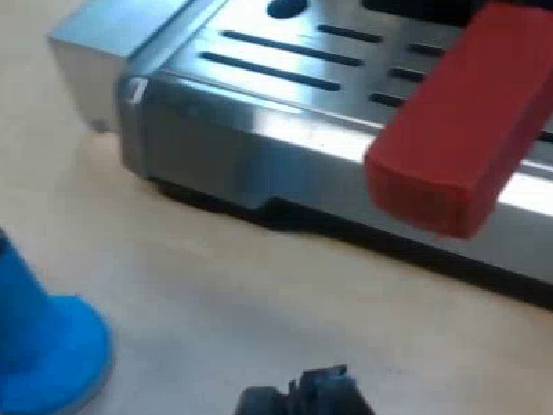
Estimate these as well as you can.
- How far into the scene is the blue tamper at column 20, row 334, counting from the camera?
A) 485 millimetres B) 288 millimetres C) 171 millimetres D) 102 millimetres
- B)
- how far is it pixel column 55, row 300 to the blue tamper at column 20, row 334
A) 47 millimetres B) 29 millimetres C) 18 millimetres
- B)
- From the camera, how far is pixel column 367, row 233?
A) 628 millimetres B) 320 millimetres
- B)
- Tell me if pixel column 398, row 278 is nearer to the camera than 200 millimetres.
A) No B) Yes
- A)
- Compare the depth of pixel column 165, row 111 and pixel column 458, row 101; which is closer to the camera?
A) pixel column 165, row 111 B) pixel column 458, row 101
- B)
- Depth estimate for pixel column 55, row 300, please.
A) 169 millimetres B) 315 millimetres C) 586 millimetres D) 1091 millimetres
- B)
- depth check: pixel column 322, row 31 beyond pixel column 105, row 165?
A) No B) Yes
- A)
